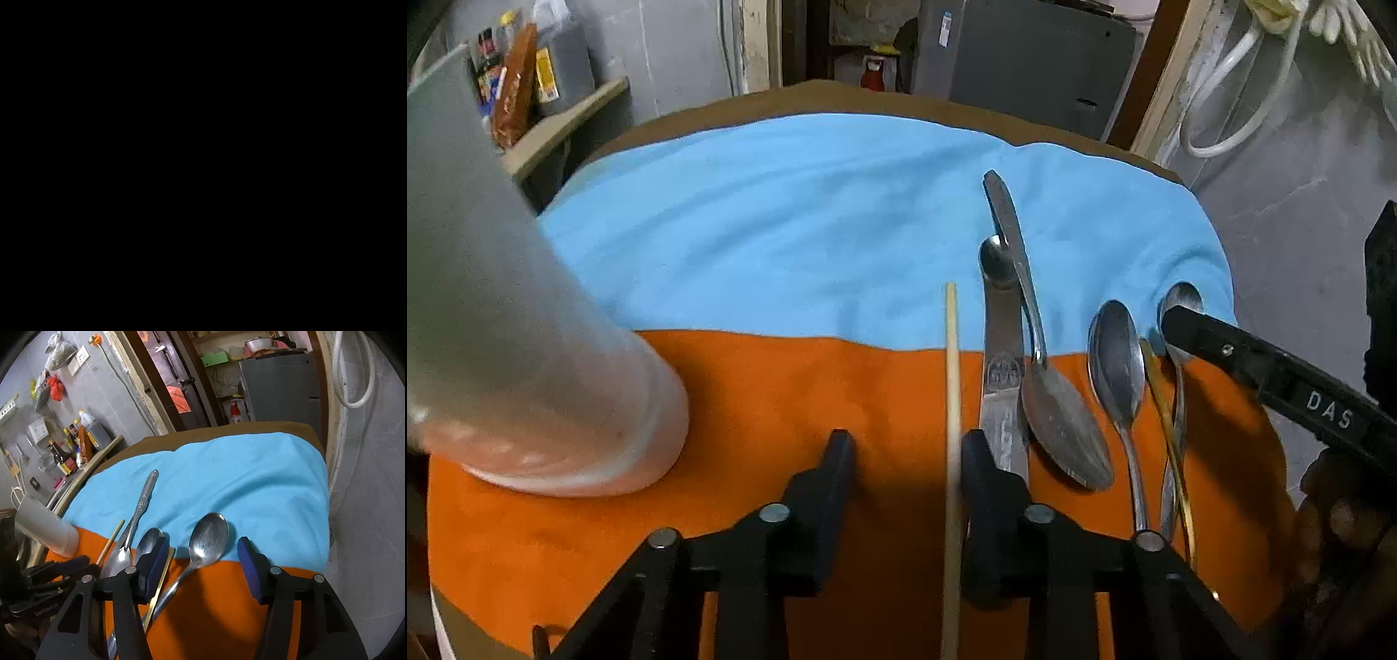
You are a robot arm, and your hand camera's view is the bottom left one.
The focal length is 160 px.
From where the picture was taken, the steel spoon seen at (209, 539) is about 12.0 centimeters away.
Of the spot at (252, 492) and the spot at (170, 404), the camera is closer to the spot at (252, 492).
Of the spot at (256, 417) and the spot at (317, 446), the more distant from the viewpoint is the spot at (256, 417).
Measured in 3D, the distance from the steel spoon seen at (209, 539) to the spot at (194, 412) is 128.1 centimeters.
